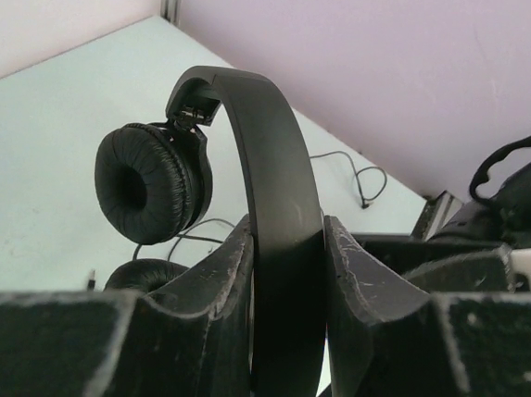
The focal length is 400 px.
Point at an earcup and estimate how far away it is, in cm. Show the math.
Pixel: (145, 179)
Endpoints: (105, 137), (181, 230)
Size in pixels = sqrt((181 - 105)^2 + (230 - 137)^2) = 120 px
Real size: about 6.5 cm
Depth = focal length * real size / size in pixels = 400 * 6.5 / 120 = 21.7 cm
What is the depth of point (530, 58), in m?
0.603
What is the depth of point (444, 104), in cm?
71.4
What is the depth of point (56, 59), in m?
0.708
